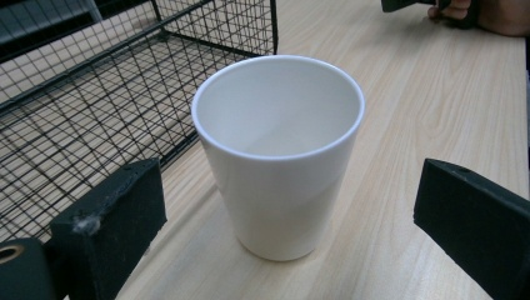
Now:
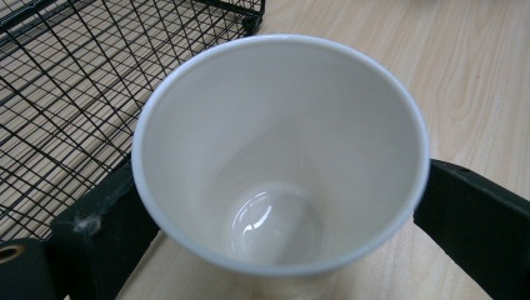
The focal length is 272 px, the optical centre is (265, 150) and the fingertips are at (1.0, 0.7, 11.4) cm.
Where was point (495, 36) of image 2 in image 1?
[466, 78]
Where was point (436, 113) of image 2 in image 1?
[415, 132]
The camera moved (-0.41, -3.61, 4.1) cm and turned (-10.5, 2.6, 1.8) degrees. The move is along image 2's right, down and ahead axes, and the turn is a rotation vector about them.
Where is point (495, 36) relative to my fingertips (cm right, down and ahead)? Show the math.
Match in image 1: (466, 78)
Lens distortion: small
With the camera's turn undone = (466, 78) rotated by (10.5, -2.6, -1.8) degrees = (457, 18)
Disparity in x = 457 - 495 = -38 px
Pixels from centre = 457 - 265 = 192 px
Depth = (focal length * move right - pixels from centre * move ahead) / disparity = (272 * (-0.41) - 192 * 4.1) / (-38) = (-111.52 - 787.2) / (-38) = -898.72 / (-38) = 23.7 cm
Right of the camera: about 20.3 cm
Down from the camera: about -10.0 cm
Offset = (right, down, depth) - fingertips = (20.3, -10.0, 23.7) - (1.0, 0.7, 11.4) = (19.3, -10.7, 12.3) cm
If I closed now, would that point be between the fingertips? no
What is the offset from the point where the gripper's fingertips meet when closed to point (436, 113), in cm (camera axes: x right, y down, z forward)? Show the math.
Match in image 1: (415, 132)
Lens distortion: small
With the camera's turn undone = (415, 132) rotated by (10.5, -2.6, -1.8) degrees = (402, 77)
Disparity in y = 77 - 113 = -36 px
Pixels from centre = 77 - 150 = -73 px
Depth = (focal length * move down - pixels from centre * move ahead) / disparity = (272 * (-3.61) - (-73) * 4.1) / (-36) = (-981.92 - (-299.3)) / (-36) = -682.62 / (-36) = 19.0 cm
Right of the camera: about 12.1 cm
Down from the camera: about -2.6 cm
Offset = (right, down, depth) - fingertips = (12.1, -2.6, 19.0) - (1.0, 0.7, 11.4) = (11.1, -3.3, 7.6) cm
If I closed now, would that point be between the fingertips? no
